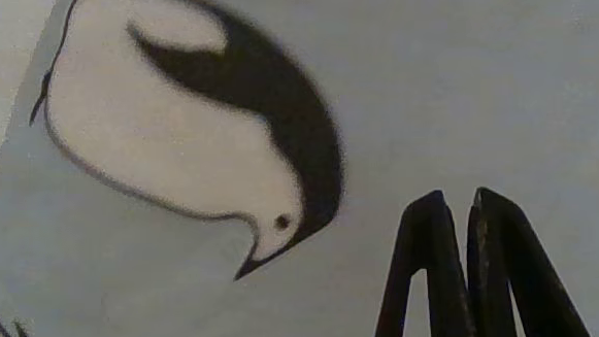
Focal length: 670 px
how far apart point (x=337, y=313) and point (x=248, y=173)
Measure in centimeters. No need to be exact. Return JSON. -> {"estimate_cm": 9}
At what distance from the camera does point (x=230, y=181) appear, in centimeters? No need to be exact. Return JSON. -> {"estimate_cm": 37}
Determine whether point (x=267, y=138) is located at a distance greater than 20 centimetres from the camera. Return JSON. -> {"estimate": true}
What's the as-the-crow-flies distance from point (x=230, y=181) to point (x=123, y=311), in centimeters? No need to be exact. Return JSON. -> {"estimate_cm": 9}
Need depth of point (x=226, y=148) from the camera. Measure in centimeters. No need to be exact. Return JSON. -> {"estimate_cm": 38}
how far apart point (x=226, y=148) and point (x=267, y=138)
Measure in centimeters. No need to be exact. Return JSON. -> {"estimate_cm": 2}
How far off is point (x=337, y=313) from whoever took this picture, in centimeters? No need to be exact. Return JSON. -> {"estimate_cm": 35}
Quick sanity check: point (x=248, y=173) more than 21 centimetres out from the camera? Return JSON. -> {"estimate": true}
